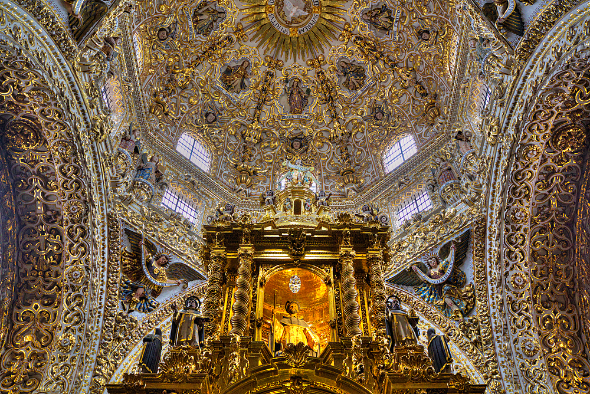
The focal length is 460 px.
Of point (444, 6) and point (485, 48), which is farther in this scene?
point (444, 6)

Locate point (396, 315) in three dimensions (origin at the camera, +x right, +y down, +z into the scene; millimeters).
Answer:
(2682, 3133, 12016)

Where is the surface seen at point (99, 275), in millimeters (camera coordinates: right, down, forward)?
(-6125, 2467, 14281)

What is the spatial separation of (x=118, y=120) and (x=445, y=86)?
13886mm

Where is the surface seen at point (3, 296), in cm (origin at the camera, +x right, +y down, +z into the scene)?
(-826, 284, 1294)

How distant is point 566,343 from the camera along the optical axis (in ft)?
42.7

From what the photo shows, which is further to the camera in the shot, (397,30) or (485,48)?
(397,30)

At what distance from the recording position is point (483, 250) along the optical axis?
1491 cm

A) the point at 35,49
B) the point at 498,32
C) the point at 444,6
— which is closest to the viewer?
the point at 35,49

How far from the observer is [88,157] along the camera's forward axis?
1422cm

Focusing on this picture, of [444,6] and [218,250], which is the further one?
[444,6]

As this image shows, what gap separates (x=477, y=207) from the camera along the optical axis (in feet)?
51.0

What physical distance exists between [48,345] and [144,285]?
3499 mm

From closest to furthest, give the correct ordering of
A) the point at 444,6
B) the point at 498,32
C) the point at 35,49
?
1. the point at 35,49
2. the point at 498,32
3. the point at 444,6

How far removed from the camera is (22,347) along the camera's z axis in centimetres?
1271

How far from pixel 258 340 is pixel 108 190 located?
7.64m

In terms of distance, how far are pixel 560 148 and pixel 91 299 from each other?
14771mm

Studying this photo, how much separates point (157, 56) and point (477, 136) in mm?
14189

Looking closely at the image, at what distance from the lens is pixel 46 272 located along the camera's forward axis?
1369cm

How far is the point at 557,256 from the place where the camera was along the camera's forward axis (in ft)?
45.5

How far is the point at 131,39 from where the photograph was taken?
59.2 ft

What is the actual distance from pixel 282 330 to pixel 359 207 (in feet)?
35.7

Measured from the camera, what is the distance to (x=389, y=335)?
11.8 meters
